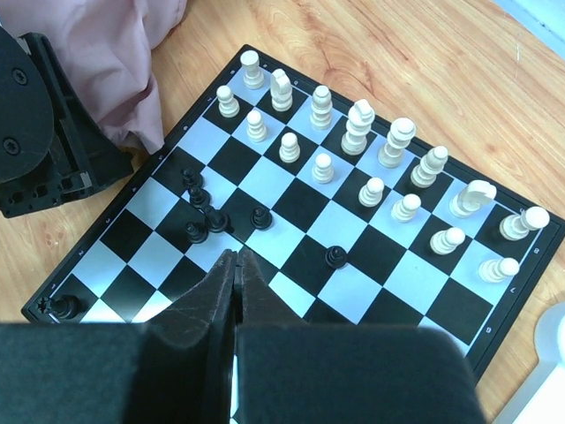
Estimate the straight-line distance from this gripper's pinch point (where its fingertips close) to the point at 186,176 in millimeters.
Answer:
144

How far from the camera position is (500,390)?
0.257 metres

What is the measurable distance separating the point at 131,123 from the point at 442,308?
259 mm

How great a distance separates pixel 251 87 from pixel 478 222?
0.199 metres

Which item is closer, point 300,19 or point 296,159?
point 296,159

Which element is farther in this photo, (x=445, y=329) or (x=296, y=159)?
(x=296, y=159)

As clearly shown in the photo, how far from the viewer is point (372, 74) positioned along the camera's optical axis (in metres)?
0.331

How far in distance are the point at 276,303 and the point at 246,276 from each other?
0.073 ft

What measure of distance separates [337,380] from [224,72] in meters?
0.325

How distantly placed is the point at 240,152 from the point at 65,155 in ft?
0.417

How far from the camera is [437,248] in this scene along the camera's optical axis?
0.864 feet

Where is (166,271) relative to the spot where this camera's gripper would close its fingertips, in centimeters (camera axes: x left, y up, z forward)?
(6.8, -2.5, 12.6)

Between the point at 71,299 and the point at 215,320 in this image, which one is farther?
the point at 71,299

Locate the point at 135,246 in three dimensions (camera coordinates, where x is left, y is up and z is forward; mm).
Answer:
(112, -26, 281)

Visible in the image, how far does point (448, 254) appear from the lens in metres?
0.268

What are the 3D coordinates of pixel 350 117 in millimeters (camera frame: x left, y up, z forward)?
(-44, 62, 253)

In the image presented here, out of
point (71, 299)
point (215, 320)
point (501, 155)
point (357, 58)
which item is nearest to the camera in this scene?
point (215, 320)

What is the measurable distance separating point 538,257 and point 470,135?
104mm

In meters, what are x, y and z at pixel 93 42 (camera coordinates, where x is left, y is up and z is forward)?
(0.141, 0.126, 0.271)

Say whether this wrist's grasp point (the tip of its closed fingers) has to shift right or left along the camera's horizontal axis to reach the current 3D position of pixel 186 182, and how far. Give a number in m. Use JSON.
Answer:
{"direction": "left", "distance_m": 0.055}

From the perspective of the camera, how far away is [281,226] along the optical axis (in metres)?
0.279

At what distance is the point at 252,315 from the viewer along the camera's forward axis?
0.083 meters

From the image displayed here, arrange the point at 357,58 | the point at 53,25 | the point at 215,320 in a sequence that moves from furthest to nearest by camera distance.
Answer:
the point at 357,58 > the point at 53,25 > the point at 215,320

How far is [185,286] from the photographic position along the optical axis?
0.886ft

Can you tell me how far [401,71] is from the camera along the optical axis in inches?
13.02

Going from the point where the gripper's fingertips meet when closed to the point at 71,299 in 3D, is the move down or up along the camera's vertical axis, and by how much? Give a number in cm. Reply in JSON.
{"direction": "down", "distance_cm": 4.6}

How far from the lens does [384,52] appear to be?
337mm
